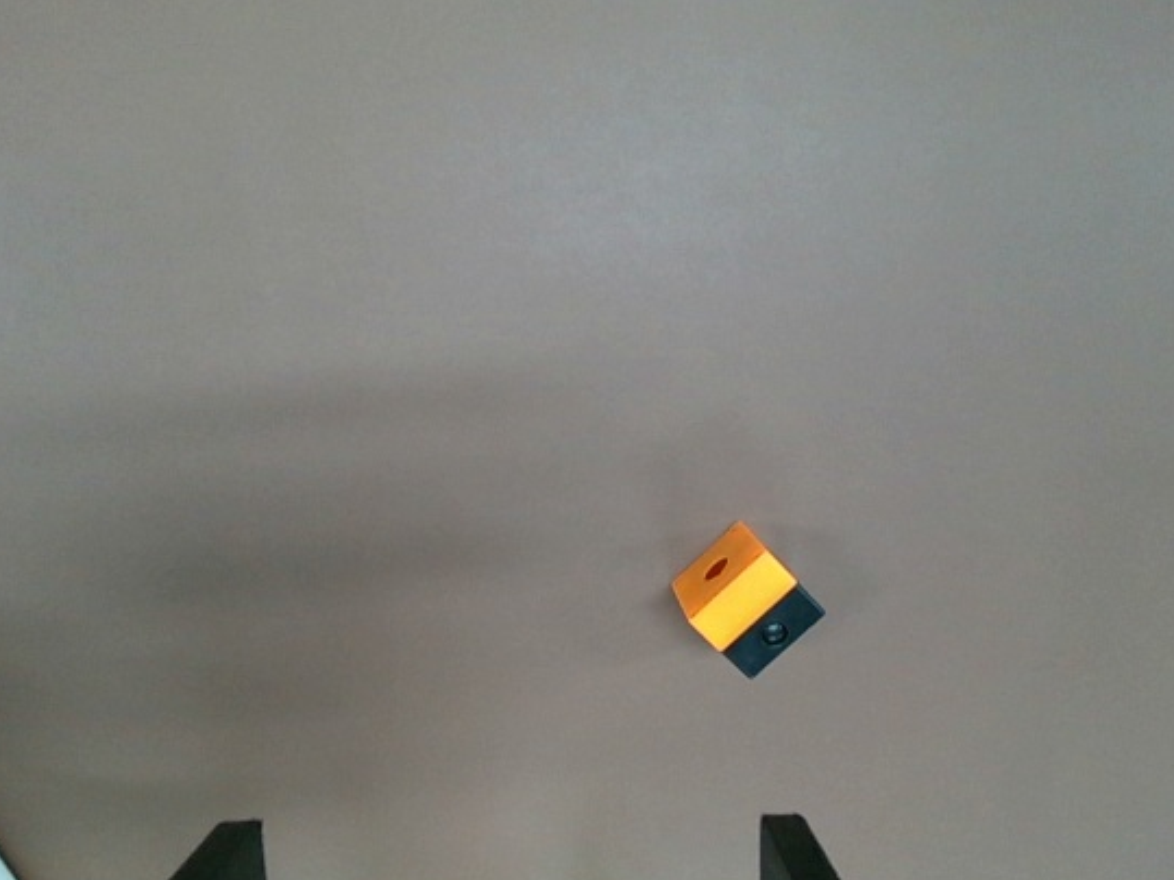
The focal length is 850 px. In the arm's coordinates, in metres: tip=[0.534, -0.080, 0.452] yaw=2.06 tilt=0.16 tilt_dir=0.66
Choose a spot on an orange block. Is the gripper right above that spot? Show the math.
Orange block: at (748, 600)
Where the gripper would land: (529, 435)
Offset right in the picture ≈ 0.145 m
Offset up in the picture ≈ -0.103 m
Picture right, in the arm's axes = (cos(yaw), sin(yaw)) = (cos(2.06), sin(2.06)) = (-0.470, 0.883)
Picture up, in the arm's axes = (-sin(yaw), cos(yaw)) = (-0.883, -0.470)
Move = offset right × picture right + offset up × picture up = 0.145 × (-0.470, 0.883) + (-0.103) × (-0.883, -0.470) = (0.023, 0.176) m
New position = tip + move = (0.534, -0.080) + (0.023, 0.176) = (0.557, 0.096) m
Length of the move = √(0.023² + 0.176²) = 0.177 m
Lined up (within 0.02 m)? 0.177 ≥ 0.02, so no
